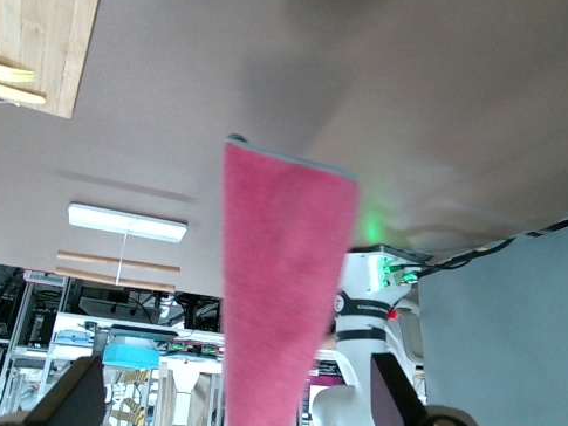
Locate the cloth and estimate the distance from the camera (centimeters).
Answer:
(282, 286), 32.7 centimeters

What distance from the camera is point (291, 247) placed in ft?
1.088

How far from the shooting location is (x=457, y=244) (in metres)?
1.005

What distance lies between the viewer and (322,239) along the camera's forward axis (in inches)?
13.23

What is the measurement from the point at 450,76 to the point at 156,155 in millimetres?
429

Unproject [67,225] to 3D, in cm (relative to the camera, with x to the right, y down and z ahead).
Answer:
(-48.6, 2.7, 99.9)

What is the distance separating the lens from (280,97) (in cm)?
54.6

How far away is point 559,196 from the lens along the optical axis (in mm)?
764

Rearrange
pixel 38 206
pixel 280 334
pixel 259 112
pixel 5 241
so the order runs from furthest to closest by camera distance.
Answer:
pixel 5 241
pixel 38 206
pixel 259 112
pixel 280 334

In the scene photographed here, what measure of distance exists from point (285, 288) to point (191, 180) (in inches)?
18.86

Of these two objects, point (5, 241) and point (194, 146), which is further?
point (5, 241)

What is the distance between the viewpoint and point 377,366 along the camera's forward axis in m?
0.141

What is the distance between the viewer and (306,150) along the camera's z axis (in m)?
0.660

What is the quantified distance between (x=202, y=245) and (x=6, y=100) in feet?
1.911

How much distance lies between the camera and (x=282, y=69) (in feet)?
1.636

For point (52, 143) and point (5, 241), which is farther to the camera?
point (5, 241)

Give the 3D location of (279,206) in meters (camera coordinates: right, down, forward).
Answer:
(-0.004, -0.005, 0.338)

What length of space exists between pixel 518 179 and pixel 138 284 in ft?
2.506
